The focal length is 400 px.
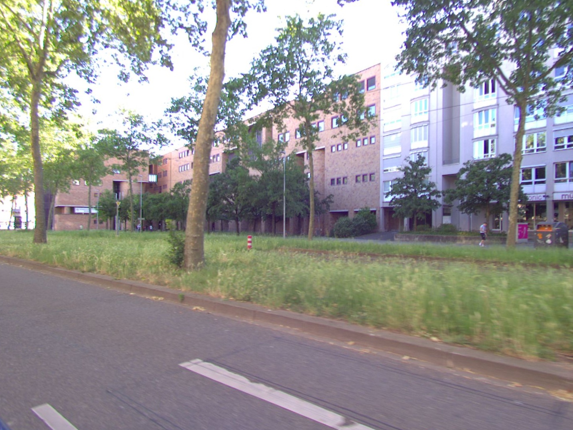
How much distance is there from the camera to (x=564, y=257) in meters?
12.5

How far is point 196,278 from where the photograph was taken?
8.66 metres

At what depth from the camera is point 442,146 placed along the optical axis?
40.3m

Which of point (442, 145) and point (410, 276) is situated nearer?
point (410, 276)

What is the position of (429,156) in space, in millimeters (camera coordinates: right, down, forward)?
(15017, -5947, 41299)

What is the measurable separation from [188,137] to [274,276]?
26.3 meters

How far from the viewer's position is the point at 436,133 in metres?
40.7

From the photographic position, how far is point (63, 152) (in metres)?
47.9

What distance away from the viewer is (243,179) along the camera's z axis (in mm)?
42080

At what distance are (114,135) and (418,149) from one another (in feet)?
103

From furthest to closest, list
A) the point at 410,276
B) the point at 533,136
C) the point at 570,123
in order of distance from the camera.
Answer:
the point at 533,136 → the point at 570,123 → the point at 410,276

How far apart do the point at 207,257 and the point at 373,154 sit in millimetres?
40038

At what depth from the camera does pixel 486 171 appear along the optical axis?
29.9m

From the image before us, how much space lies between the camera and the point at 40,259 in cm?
1423

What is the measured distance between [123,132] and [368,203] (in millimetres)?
28294

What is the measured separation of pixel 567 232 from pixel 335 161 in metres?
33.1

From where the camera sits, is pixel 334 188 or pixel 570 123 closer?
pixel 570 123

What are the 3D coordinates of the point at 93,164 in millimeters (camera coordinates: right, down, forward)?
(-21801, -5552, 46014)

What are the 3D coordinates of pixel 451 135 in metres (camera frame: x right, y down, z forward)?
(17.34, -8.09, 41.27)

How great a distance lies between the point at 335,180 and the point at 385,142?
9.36 metres

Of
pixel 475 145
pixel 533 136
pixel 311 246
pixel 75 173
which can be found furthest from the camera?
pixel 75 173

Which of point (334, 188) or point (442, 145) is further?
point (334, 188)

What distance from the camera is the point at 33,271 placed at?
513 inches
